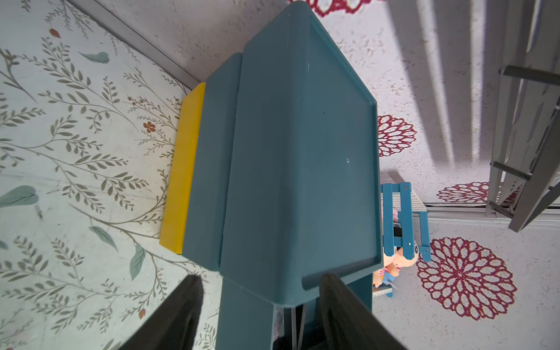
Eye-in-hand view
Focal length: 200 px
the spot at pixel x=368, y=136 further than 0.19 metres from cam yes
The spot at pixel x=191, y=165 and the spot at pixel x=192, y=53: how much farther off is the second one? roughly 0.075 metres
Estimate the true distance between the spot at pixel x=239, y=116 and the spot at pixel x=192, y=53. roughly 0.203 metres
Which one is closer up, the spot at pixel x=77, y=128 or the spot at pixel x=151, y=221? the spot at pixel x=77, y=128
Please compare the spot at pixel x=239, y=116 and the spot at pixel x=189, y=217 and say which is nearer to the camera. the spot at pixel x=239, y=116
